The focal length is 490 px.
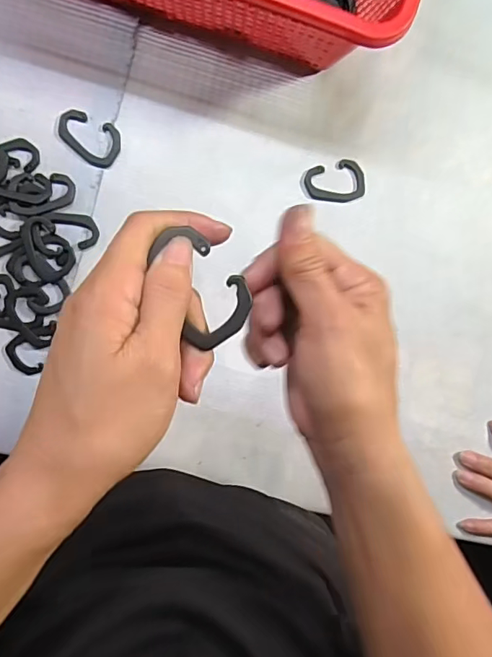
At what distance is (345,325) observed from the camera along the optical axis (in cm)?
20.7

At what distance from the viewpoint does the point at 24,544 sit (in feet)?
0.553

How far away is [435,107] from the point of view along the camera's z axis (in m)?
0.437

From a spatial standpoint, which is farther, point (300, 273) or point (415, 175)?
point (415, 175)

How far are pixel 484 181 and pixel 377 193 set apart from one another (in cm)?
10.3

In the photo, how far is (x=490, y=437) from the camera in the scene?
46.8cm

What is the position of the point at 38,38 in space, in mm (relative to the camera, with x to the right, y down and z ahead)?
(-171, -239, 404)

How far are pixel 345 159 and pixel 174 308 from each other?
30.6 cm

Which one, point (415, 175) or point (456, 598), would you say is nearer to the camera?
point (456, 598)

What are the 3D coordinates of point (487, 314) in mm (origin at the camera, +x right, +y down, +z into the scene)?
(227, -13, 461)

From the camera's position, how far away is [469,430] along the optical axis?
0.469 m

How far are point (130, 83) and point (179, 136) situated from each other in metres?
0.059

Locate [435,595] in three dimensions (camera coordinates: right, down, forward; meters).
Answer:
(0.085, 0.119, 0.219)

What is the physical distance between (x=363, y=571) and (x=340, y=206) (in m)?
0.308

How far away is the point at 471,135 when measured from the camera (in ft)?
1.452

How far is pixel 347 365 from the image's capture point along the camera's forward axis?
0.679ft

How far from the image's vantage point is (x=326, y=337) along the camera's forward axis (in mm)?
206

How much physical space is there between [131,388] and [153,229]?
2.73 inches

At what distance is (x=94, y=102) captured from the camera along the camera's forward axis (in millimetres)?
410

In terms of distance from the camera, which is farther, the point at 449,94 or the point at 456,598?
the point at 449,94

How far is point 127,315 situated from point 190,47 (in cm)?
32.8
